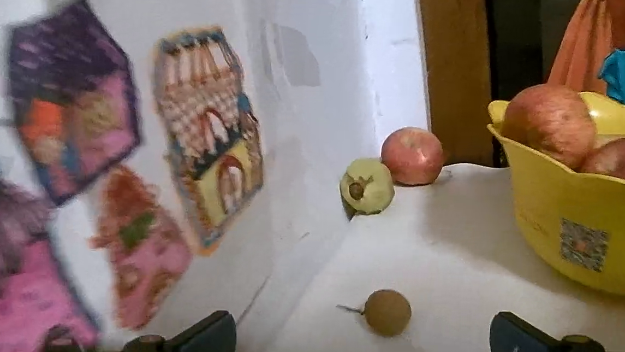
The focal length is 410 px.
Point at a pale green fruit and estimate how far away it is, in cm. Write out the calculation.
Location: (366, 184)
Edges: (346, 171), (391, 201)
Apparent size = √((391 − 346)² + (201 − 171)²) = 54 px
Physical size ≈ 5.1 cm
Depth = focal length × physical size ÷ apparent size = 410 × 5.1 ÷ 54 = 38.7 cm
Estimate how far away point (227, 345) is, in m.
0.135
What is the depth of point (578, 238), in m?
0.207
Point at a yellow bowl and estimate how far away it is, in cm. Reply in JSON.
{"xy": [615, 235], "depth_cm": 18.8}
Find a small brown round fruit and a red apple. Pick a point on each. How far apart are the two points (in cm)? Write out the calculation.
Small brown round fruit: at (387, 310), depth ≈ 22.7 cm
Red apple: at (412, 154), depth ≈ 41.4 cm
Gap across the image ≈ 12.3 cm
Depth gap = 41.4 − 22.7 = 18.7 cm
Total distance = √(gap across the image² + depth gap²) = √(12.3² + 18.7²) = 22.4 cm
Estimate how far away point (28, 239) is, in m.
0.093
